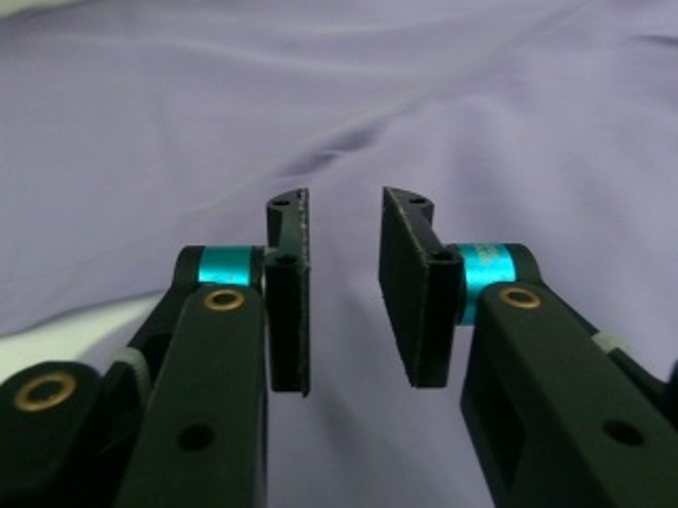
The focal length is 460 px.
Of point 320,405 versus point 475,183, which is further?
point 475,183

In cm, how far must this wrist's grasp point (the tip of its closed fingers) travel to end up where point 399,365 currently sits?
3.3

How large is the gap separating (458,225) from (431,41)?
110 millimetres

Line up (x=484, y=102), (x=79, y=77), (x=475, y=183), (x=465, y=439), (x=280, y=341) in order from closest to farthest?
(x=280, y=341) → (x=465, y=439) → (x=475, y=183) → (x=484, y=102) → (x=79, y=77)

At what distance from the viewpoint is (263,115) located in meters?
0.194

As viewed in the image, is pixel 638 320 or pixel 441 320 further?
pixel 638 320

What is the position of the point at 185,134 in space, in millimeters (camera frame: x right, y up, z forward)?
(-65, 51, 190)

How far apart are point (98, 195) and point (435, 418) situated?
0.145 metres

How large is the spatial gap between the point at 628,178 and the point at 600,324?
0.197 ft

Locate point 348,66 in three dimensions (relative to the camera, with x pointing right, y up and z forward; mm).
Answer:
(4, 86, 211)

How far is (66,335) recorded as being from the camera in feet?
0.455

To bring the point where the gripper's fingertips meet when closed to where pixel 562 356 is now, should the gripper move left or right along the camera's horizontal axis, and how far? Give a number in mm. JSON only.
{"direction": "right", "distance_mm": 29}

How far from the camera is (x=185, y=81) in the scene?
21.4 centimetres

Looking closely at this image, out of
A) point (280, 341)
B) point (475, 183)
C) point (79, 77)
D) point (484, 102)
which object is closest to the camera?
point (280, 341)

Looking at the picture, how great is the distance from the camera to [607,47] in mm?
206

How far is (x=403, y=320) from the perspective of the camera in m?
0.097

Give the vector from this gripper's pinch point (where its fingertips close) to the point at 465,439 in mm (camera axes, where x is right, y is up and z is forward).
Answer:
(30, -40, 4)

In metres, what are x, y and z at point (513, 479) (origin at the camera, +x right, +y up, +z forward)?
(0.025, -0.032, 0.066)

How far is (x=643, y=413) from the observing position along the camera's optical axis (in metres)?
0.055

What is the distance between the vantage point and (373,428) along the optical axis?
0.390 feet

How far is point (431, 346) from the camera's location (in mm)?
88

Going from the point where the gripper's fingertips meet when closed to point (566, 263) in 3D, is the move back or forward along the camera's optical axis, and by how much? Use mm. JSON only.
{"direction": "forward", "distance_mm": 31}

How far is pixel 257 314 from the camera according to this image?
71 mm

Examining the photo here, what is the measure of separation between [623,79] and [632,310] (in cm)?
11.0

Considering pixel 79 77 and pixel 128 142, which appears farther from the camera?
pixel 79 77

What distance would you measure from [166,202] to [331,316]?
0.079m

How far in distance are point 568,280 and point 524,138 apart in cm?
6.2
